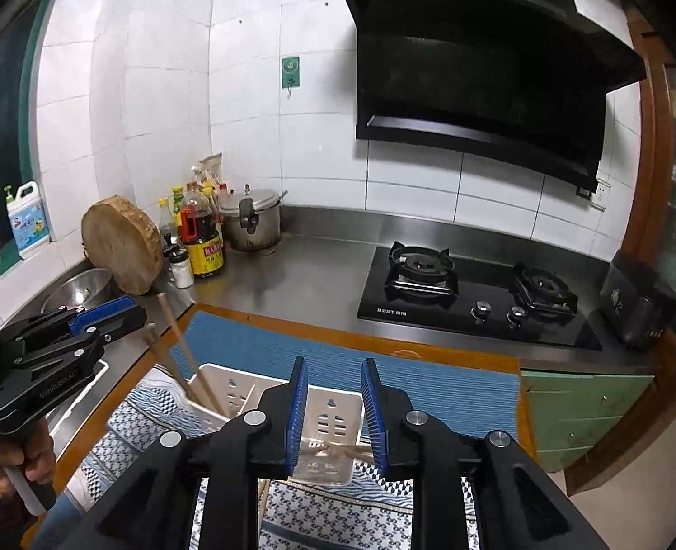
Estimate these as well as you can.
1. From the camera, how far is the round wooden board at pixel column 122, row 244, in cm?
61.0
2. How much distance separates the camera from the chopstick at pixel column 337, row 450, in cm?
23.7
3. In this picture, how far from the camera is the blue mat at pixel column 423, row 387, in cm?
42.1
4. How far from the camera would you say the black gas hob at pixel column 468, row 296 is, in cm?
73.3
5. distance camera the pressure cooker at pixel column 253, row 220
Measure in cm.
80.5
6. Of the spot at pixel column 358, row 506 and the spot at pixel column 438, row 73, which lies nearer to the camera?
spot at pixel column 358, row 506
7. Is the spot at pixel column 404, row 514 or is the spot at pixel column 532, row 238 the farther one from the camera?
spot at pixel column 532, row 238
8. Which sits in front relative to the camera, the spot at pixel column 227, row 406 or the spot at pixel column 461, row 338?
spot at pixel column 227, row 406
